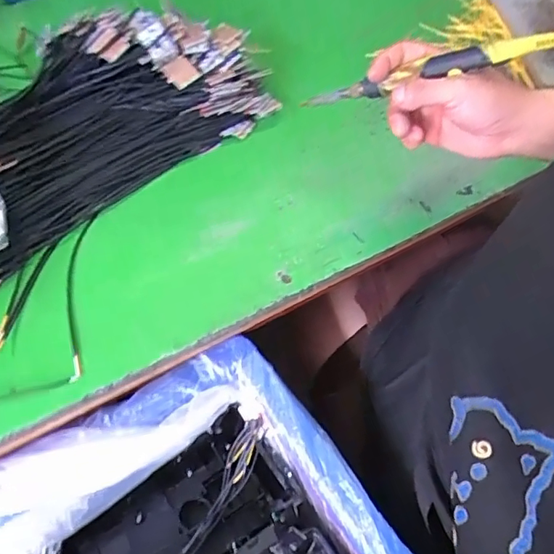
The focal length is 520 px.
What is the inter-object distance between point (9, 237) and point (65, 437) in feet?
0.600

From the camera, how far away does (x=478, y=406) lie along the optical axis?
0.798ft

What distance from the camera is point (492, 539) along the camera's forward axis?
0.207 metres

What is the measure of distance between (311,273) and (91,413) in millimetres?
214

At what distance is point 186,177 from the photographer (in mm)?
508

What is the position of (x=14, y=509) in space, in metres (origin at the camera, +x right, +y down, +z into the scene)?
(-0.196, 0.174, 0.381)

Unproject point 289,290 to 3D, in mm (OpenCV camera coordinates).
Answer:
(11, 12, 447)

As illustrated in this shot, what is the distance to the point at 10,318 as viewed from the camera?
43.5 cm

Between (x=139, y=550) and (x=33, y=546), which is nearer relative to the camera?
(x=33, y=546)

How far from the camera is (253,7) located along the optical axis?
873mm

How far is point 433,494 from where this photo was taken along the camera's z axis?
390 mm

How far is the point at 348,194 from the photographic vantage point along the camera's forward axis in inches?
19.83

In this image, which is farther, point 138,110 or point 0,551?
point 138,110

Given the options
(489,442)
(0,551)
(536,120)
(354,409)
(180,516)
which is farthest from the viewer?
(354,409)

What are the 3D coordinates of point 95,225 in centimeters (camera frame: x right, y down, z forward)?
(-16.4, -4.6, 47.6)

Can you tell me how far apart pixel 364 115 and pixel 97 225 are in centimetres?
29.4

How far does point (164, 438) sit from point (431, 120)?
345 mm

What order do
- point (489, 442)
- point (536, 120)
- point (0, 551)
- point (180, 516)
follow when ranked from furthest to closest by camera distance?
point (180, 516) > point (536, 120) > point (0, 551) > point (489, 442)

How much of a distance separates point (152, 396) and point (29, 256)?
168 millimetres

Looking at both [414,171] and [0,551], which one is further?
[414,171]

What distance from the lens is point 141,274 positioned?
0.454 m

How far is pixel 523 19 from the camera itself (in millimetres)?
645

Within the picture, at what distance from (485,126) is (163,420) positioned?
343mm
